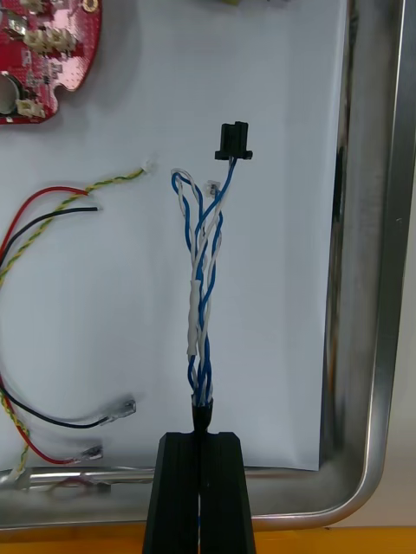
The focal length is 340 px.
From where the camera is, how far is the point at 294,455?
207 millimetres

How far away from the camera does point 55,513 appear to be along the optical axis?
19.2cm

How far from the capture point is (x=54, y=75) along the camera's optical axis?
0.483 feet

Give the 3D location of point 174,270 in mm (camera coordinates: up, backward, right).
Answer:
(3, -182, -14)

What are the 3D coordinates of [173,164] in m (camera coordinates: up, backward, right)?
(0.056, -0.169, -0.013)

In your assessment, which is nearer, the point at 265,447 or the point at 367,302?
the point at 367,302

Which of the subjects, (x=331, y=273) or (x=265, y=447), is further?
(x=265, y=447)

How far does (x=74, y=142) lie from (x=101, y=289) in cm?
7.5

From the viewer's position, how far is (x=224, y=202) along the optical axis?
0.173 m

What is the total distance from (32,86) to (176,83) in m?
0.064

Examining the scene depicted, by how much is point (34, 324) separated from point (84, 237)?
57 millimetres

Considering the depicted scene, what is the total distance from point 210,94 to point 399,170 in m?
0.092

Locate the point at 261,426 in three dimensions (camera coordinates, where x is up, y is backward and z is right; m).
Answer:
(-0.090, -0.204, 0.036)

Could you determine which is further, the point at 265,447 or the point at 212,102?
the point at 265,447

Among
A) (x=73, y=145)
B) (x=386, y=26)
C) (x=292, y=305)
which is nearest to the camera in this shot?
(x=386, y=26)

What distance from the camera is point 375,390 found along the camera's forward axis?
0.550ft

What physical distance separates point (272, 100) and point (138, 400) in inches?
6.93

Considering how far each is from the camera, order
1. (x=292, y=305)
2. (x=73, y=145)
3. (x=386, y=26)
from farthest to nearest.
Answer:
(x=292, y=305), (x=73, y=145), (x=386, y=26)

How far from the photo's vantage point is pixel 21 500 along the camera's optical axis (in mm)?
198

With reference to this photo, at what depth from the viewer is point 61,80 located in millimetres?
147

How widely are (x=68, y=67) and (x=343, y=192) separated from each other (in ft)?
0.457

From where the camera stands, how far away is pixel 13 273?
0.594 ft

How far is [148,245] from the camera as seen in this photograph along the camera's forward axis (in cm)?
17.8
